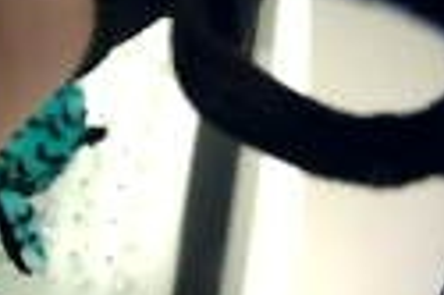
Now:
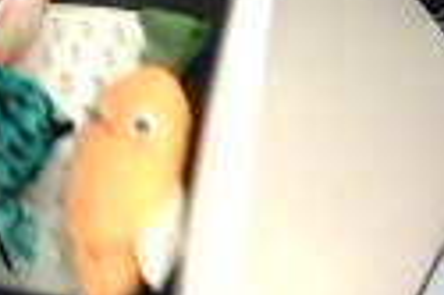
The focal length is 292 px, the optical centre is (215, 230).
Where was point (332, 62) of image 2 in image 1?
[353, 72]
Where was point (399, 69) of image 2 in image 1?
[416, 78]
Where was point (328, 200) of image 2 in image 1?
[354, 220]
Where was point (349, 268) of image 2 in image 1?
[374, 288]
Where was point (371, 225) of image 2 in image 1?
[393, 243]
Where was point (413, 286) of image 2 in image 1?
out of view
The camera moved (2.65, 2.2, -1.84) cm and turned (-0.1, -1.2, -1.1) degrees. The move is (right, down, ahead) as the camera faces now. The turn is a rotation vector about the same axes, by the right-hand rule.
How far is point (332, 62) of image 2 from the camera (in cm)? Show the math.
Match in image 1: (353, 72)
Lens distortion: too large to triangulate
Depth ≈ 28.0 cm
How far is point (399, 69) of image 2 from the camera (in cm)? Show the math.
Match in image 1: (416, 78)
Lens distortion: too large to triangulate
Depth ≈ 30.4 cm
